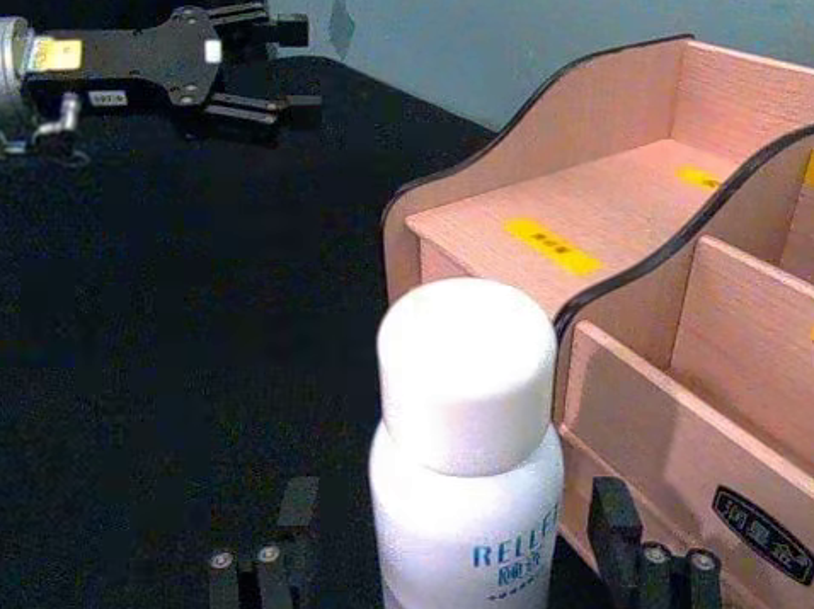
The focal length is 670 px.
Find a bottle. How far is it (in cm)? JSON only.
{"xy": [465, 460], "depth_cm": 12.9}
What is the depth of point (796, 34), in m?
0.38
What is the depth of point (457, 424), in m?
0.12
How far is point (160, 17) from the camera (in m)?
0.90
